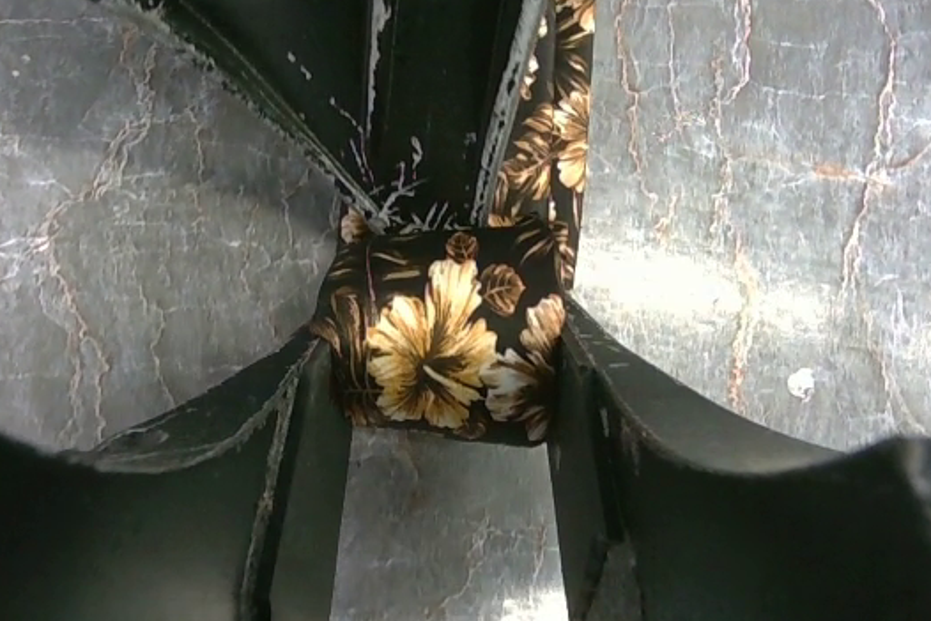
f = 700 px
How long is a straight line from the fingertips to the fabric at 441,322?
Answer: 2.9 centimetres
